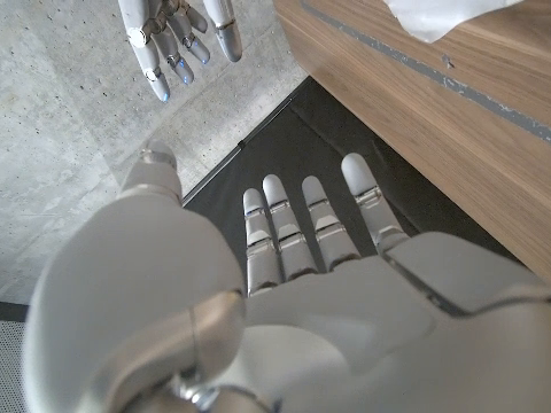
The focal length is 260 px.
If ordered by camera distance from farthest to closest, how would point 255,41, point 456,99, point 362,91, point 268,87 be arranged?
point 268,87 → point 255,41 → point 362,91 → point 456,99

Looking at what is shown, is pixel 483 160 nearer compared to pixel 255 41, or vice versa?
pixel 483 160

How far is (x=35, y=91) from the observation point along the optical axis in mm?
680

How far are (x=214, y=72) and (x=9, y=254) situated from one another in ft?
3.271

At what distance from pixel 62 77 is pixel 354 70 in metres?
0.767

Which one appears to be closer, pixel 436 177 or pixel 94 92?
pixel 436 177

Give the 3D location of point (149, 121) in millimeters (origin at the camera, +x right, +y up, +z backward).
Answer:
(-425, 264, -855)

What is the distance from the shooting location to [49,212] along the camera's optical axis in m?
0.904

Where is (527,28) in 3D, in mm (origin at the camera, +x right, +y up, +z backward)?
(229, 149, -244)

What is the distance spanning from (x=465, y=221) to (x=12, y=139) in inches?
46.74

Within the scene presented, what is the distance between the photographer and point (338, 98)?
773mm

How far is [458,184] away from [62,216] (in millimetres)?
1225

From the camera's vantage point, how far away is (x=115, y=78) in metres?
0.742

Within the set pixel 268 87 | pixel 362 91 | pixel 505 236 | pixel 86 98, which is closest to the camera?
pixel 505 236

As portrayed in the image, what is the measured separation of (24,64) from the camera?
2.101 ft

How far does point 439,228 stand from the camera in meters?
0.545

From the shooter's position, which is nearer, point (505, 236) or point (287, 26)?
point (505, 236)

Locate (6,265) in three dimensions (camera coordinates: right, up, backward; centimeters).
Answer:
(-105.7, -21.4, -96.4)

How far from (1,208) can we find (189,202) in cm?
60.4

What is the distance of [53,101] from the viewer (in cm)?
71.2

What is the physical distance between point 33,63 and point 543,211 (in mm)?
1078

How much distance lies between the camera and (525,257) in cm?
43.9

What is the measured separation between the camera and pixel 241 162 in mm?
941
